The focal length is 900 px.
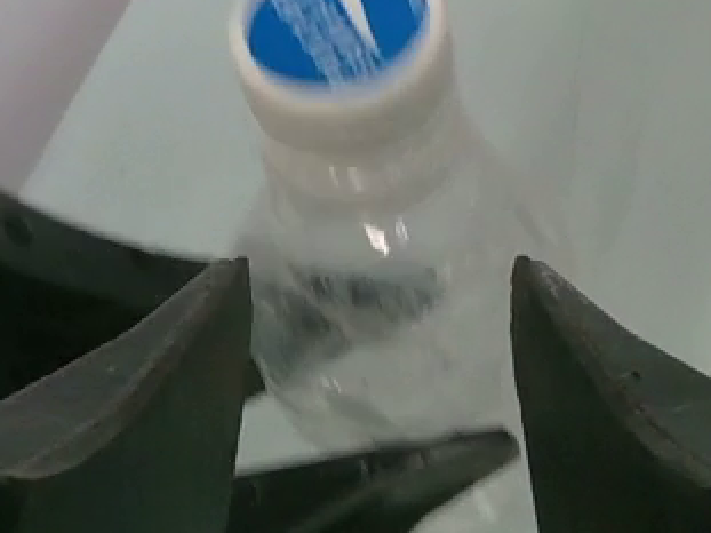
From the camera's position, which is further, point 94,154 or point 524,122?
point 94,154

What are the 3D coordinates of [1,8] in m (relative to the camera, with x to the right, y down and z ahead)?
(-0.294, -0.214, 0.732)

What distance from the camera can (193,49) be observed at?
0.70 meters

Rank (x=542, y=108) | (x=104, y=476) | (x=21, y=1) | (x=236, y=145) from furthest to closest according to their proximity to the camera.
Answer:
(x=21, y=1) > (x=236, y=145) > (x=542, y=108) > (x=104, y=476)

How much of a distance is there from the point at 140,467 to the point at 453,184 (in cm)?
7.8

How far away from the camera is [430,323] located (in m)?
0.17

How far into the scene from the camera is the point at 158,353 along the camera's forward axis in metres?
0.10

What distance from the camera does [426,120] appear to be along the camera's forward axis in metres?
0.13

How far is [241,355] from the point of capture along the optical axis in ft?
0.46

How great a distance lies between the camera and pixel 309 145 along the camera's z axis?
129 millimetres

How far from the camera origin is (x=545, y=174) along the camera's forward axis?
0.48 metres

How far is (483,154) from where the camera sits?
1.661ft

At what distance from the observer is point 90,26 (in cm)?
80.3

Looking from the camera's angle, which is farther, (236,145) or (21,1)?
(21,1)

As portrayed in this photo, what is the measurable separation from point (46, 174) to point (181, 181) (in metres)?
0.15

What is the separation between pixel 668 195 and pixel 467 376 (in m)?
0.29

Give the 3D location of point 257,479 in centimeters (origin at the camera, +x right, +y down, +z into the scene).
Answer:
(-2.0, 4.4, 19.0)

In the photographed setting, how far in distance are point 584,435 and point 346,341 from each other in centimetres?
8.7

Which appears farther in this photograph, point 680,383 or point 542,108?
point 542,108

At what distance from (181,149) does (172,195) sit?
0.04 m

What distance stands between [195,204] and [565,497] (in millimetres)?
524

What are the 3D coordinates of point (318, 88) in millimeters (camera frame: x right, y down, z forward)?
(-5, -24, 121)

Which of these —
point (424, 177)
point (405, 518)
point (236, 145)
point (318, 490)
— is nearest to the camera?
point (424, 177)
